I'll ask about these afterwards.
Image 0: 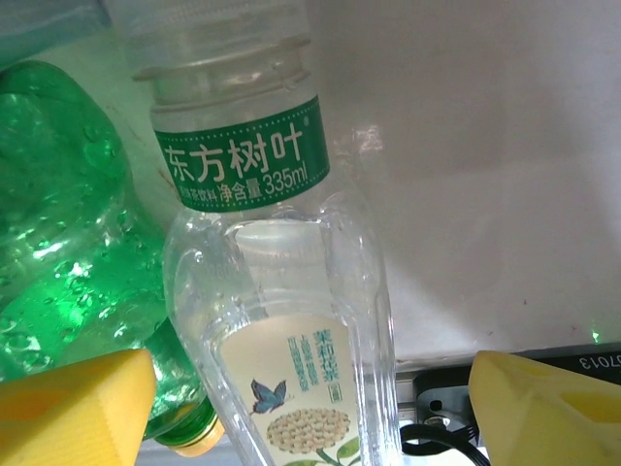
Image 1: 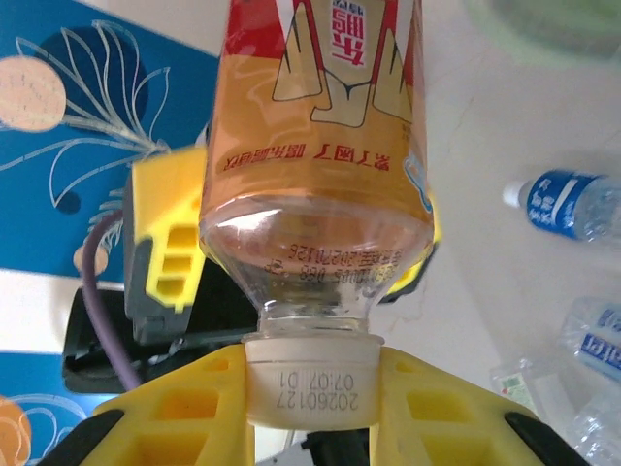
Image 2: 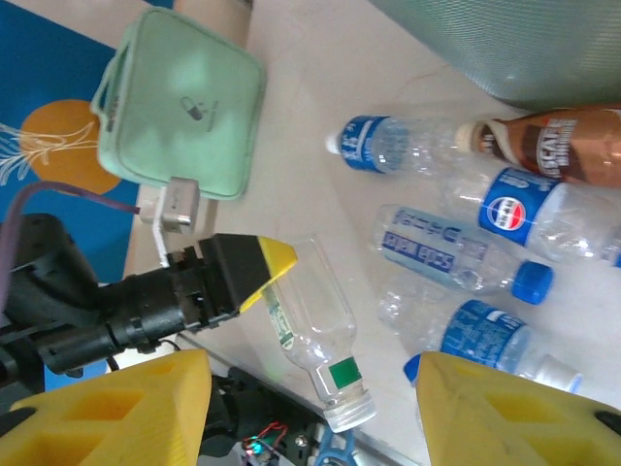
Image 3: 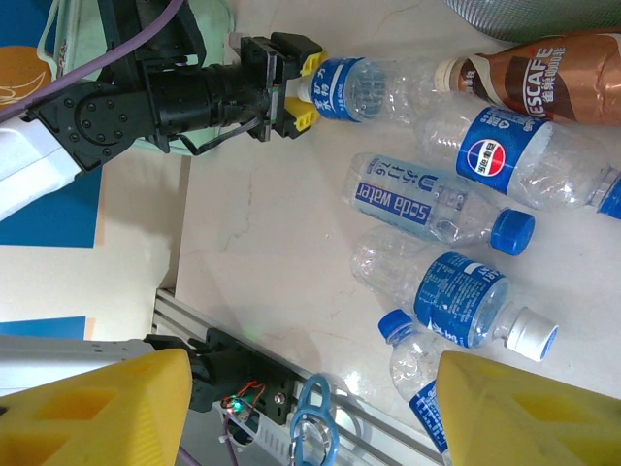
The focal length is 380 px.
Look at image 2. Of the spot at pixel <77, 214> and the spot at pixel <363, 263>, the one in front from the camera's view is the spot at pixel <363, 263>.
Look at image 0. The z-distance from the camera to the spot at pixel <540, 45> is 10.2cm.
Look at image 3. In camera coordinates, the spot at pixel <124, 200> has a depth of 69.6cm.
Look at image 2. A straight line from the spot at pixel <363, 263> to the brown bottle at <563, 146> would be 24.3cm long.
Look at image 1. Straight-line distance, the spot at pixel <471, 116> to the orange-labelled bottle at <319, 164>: 53.7cm.
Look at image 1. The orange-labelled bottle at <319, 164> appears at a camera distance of 7.4cm.
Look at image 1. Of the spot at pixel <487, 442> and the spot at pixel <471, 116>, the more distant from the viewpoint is the spot at pixel <471, 116>.
